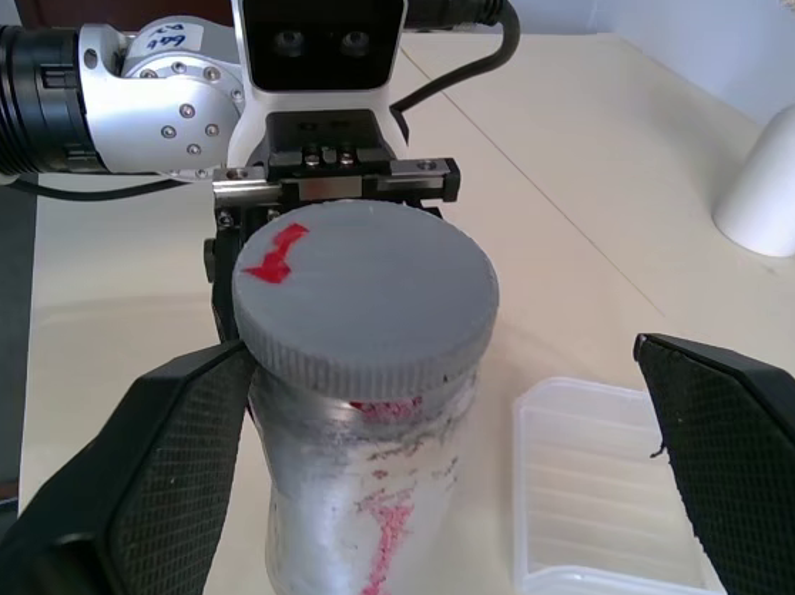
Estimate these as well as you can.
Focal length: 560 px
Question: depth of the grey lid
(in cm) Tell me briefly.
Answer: 9.5 centimetres.

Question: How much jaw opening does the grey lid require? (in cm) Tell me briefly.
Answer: I'd say 4.6 centimetres.

